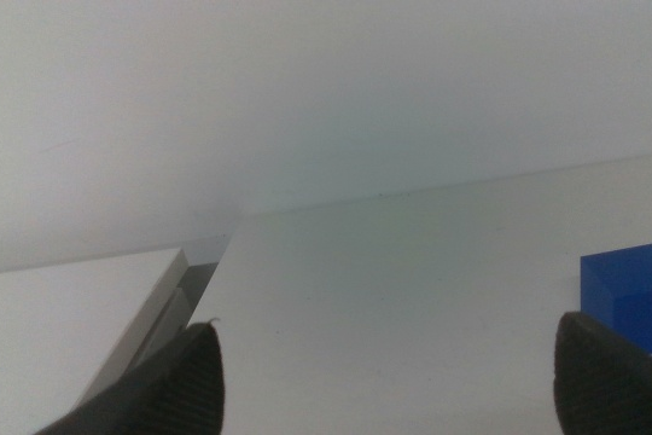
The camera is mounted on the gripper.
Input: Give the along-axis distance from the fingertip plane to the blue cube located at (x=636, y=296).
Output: approximately 7.5 in
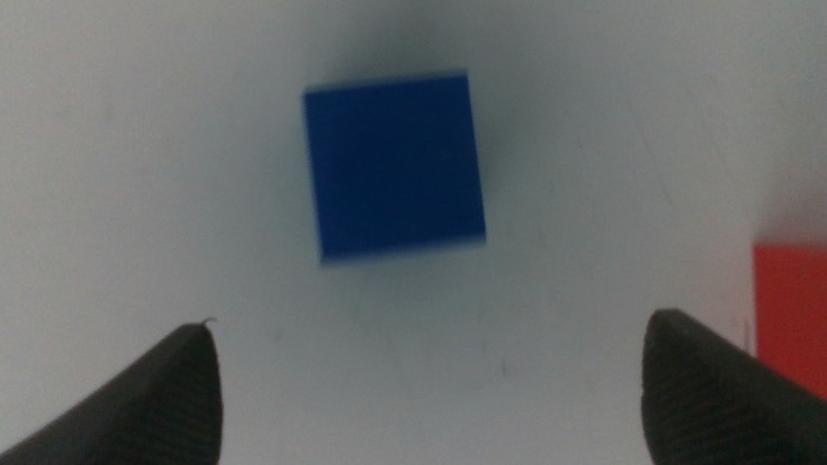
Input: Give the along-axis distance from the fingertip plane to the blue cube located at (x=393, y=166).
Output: approximately 3.6 in
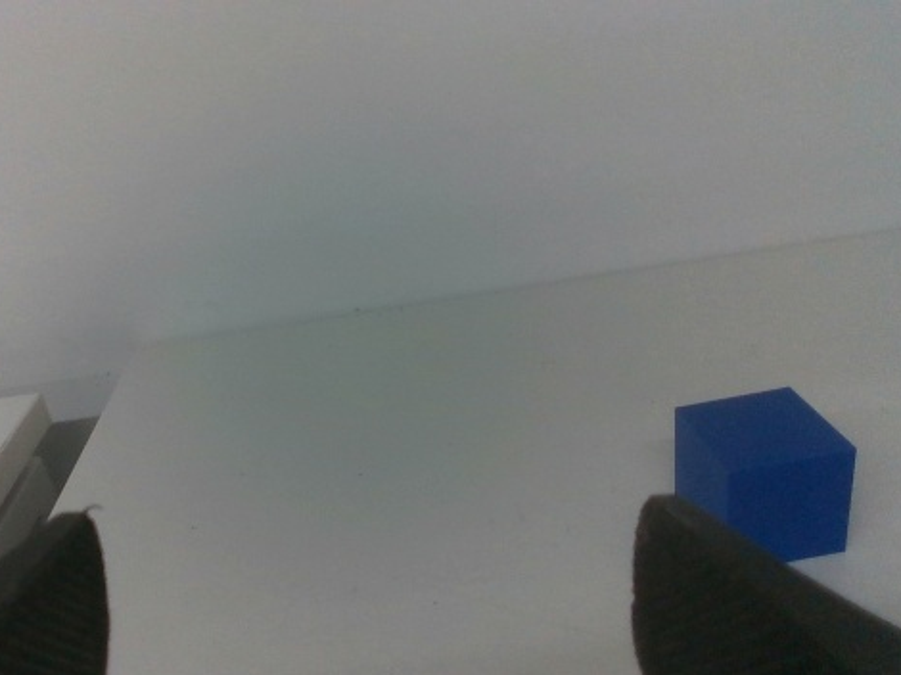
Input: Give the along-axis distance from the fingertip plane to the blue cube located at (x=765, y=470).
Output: approximately 7.5 in
